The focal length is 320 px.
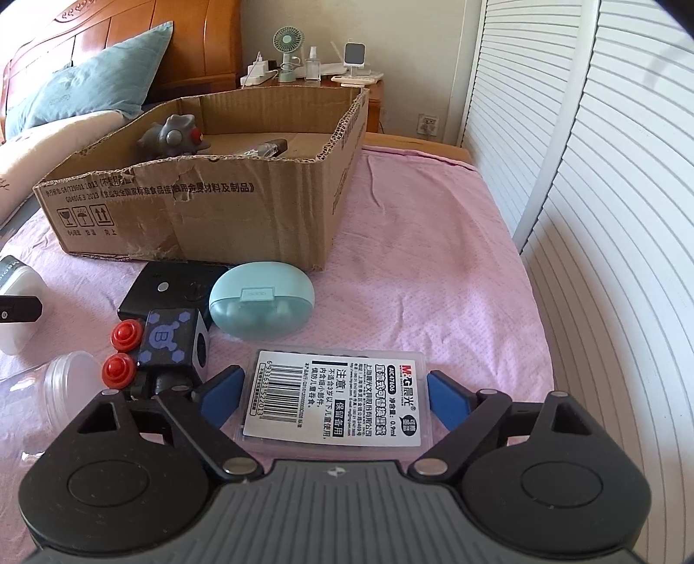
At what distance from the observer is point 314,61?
0.861m

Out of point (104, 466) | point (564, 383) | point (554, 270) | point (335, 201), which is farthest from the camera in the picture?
point (554, 270)

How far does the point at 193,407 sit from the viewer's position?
3.07 inches

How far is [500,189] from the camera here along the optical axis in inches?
29.04

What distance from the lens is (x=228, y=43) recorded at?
0.786m

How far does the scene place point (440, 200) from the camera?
0.905 feet

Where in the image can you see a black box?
[171,291]

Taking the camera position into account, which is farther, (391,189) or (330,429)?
(391,189)

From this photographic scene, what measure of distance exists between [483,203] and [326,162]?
0.198m

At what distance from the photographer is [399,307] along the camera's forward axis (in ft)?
0.623

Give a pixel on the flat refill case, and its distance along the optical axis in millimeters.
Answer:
[334,399], 141 millimeters

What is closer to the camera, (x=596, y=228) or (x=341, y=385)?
(x=341, y=385)

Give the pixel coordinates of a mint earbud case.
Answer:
(263, 300)

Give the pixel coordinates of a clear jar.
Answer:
(65,382)

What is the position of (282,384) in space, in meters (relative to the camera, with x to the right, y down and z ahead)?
(-0.026, 0.040, 0.146)

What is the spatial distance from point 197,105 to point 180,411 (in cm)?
40.7

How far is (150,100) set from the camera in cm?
90.9

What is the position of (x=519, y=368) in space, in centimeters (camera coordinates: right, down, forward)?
(10.0, 3.9, 15.6)

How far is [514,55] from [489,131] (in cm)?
26.9

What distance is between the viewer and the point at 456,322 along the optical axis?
18.3 cm

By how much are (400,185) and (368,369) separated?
0.666ft

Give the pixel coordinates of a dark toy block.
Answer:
[171,342]
